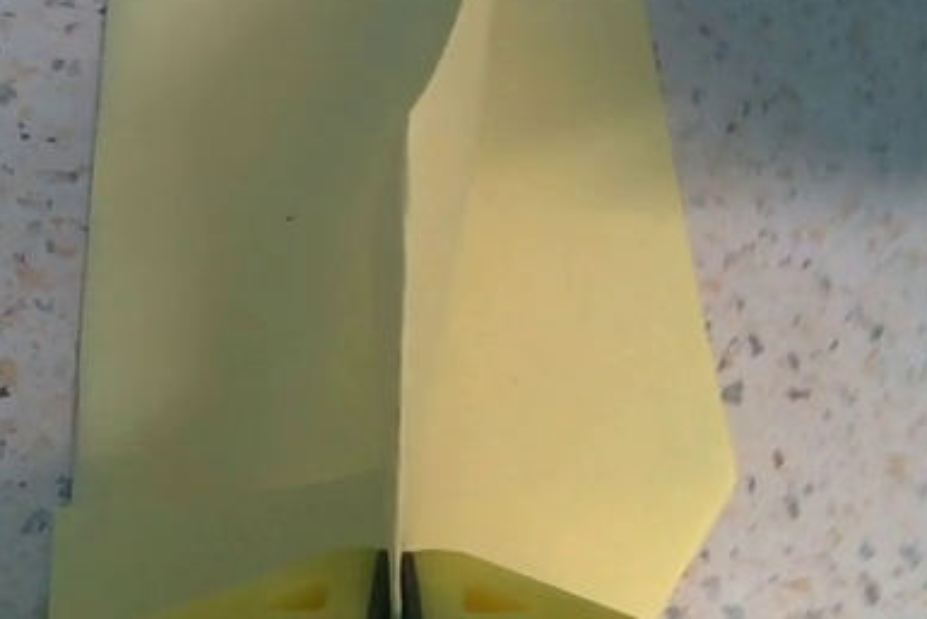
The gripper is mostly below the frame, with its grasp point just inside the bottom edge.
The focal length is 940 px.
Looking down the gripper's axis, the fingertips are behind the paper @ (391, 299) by 5.0 centimeters.
